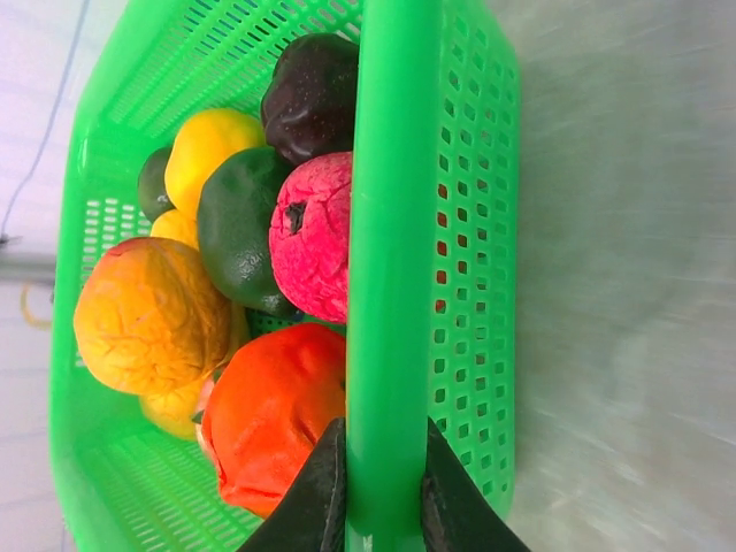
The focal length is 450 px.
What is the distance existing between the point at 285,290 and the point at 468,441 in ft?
0.254

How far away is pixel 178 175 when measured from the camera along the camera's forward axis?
0.842 feet

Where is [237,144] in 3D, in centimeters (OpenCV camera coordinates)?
(-7.2, -7.0, 23.8)

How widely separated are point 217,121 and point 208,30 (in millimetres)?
46

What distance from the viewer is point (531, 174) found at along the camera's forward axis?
0.546 ft

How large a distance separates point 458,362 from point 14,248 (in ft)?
2.416

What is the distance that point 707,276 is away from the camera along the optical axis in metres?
0.126

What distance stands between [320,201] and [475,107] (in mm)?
55

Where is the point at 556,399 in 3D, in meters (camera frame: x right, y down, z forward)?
(0.063, 0.042, 0.155)

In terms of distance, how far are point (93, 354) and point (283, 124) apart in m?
0.130

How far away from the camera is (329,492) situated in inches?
2.49

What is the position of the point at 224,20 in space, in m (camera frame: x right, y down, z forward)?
(-0.067, -0.117, 0.204)

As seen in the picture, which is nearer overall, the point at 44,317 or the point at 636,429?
the point at 636,429

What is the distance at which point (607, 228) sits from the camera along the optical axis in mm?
146

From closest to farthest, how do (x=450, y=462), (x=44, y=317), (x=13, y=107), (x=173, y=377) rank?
(x=450, y=462)
(x=173, y=377)
(x=13, y=107)
(x=44, y=317)

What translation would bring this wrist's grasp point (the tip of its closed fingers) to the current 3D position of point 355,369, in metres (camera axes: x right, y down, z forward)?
(-0.005, -0.019, -0.018)

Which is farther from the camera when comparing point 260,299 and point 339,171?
point 260,299

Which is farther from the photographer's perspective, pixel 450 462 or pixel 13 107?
pixel 13 107

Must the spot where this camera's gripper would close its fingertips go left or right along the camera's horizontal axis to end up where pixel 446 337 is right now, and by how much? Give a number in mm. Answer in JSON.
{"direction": "right", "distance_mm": 19}

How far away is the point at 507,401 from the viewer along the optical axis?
0.507 feet

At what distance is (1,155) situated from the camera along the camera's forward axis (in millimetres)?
422

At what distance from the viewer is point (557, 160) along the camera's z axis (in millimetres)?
160

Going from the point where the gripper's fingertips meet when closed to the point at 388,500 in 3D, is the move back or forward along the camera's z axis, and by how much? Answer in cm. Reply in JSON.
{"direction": "back", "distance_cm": 1.9}

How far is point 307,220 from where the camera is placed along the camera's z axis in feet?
0.469

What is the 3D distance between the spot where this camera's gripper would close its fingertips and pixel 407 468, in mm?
19

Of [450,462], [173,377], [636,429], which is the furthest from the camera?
[173,377]

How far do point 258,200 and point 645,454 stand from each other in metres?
0.161
